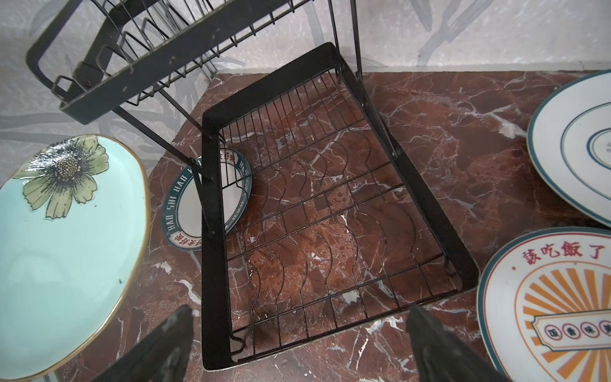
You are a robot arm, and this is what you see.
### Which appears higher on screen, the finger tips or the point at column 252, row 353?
the finger tips

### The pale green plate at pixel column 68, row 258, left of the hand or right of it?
left

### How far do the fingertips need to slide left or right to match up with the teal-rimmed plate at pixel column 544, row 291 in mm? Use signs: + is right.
240

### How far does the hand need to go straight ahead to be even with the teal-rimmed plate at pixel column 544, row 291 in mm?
87

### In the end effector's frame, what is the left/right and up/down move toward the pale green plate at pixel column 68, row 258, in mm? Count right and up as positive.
(-227, -61)

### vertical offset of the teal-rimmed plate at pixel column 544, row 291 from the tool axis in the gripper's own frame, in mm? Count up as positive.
-87

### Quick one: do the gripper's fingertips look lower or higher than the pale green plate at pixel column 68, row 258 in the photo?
lower

